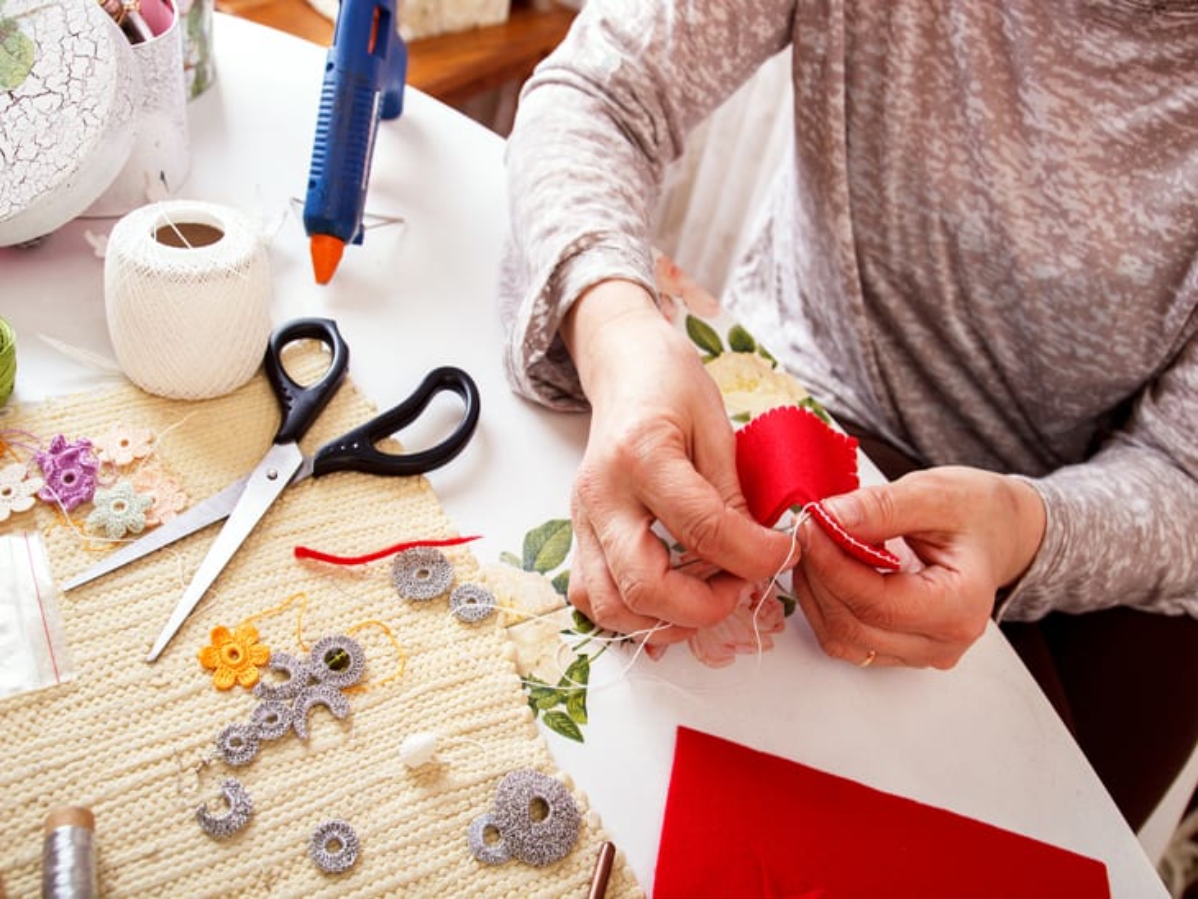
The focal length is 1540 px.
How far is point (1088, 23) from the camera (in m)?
0.77
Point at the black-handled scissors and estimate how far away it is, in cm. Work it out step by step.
Position in the image: (296, 463)
Opposite edges: (63, 588), (453, 368)
Size in the image = sqrt((453 - 63)^2 + (588 - 368)^2) = 448 px
Real size: about 19.9 cm
Depth = focal length * real size / size in the image = 1540 * 19.9 / 448 = 68.4 cm
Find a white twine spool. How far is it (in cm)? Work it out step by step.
Position in the image: (187, 299)
Opposite edges: (176, 200), (197, 399)
Size in the image = sqrt((197 - 176)^2 + (399 - 200)^2) = 200 px
Real size: about 8.7 cm
Depth = focal length * real size / size in the image = 1540 * 8.7 / 200 = 67.0 cm
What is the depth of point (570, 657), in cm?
64.9
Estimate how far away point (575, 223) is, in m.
0.72
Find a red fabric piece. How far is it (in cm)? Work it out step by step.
Position in the image: (801, 473)
Opposite edges: (752, 420), (891, 570)
Size in the image = sqrt((891 - 752)^2 + (570 - 420)^2) = 205 px
Real size: about 8.8 cm
Depth = focal length * real size / size in the image = 1540 * 8.8 / 205 = 66.1 cm
